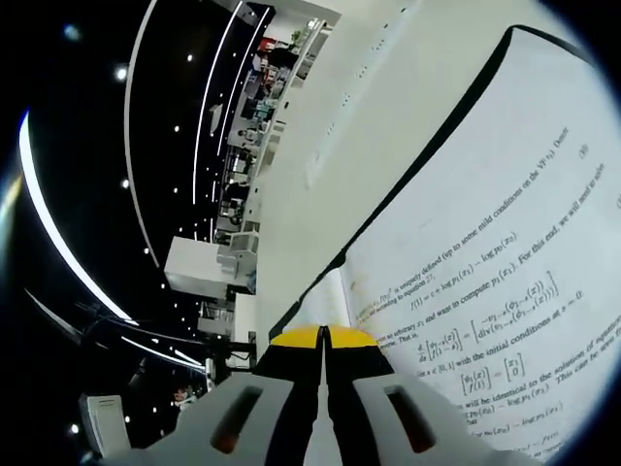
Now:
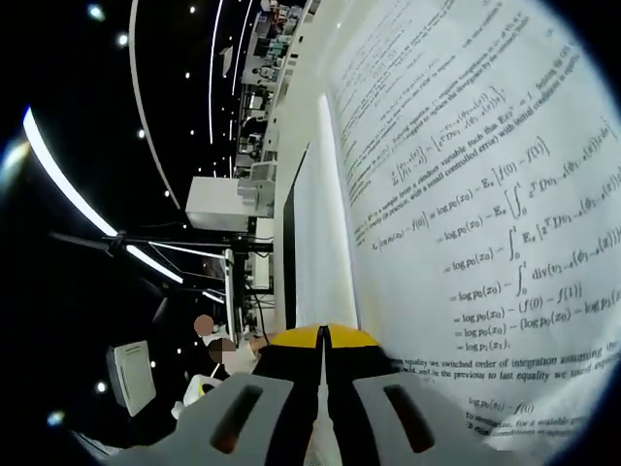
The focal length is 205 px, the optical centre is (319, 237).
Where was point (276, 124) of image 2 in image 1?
[257, 194]
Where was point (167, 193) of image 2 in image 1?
[147, 250]
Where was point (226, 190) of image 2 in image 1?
[206, 255]
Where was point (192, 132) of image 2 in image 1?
[176, 190]
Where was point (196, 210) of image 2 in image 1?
[175, 271]
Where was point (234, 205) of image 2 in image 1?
[213, 272]
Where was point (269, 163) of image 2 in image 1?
[249, 234]
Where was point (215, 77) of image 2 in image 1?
[203, 134]
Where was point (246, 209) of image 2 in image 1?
[225, 277]
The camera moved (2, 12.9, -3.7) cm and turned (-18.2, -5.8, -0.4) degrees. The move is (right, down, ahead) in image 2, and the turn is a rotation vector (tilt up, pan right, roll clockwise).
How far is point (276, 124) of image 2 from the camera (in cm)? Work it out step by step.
Match in image 1: (257, 194)
Lens distortion: too large to triangulate
Estimated depth ≈ 225.3 cm
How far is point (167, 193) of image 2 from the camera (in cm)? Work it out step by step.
Match in image 1: (147, 250)
Lens distortion: too large to triangulate
Estimated depth ≈ 307.6 cm
